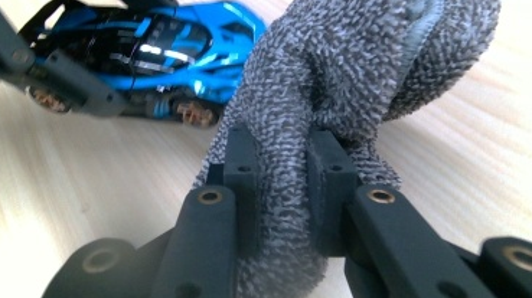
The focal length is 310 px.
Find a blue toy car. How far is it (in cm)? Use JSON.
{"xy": [167, 53], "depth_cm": 14.9}
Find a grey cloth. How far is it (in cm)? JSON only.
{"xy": [369, 46], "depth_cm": 8.0}
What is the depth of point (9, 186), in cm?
20.1
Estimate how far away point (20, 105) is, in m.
0.239
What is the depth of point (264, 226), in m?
0.081
